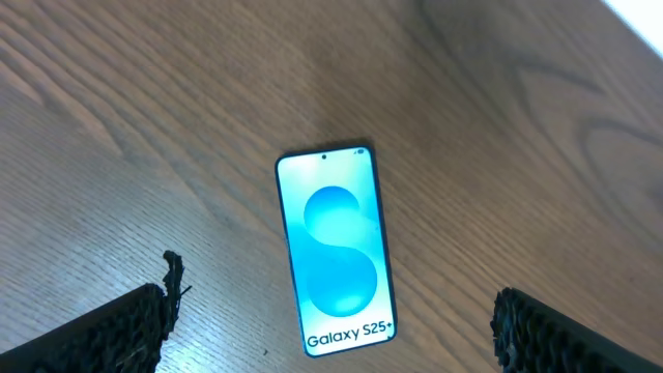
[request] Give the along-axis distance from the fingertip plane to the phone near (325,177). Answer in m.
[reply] 0.163 m.
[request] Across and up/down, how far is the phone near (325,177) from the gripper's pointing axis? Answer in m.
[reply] 0.006 m to the left, 0.034 m down.
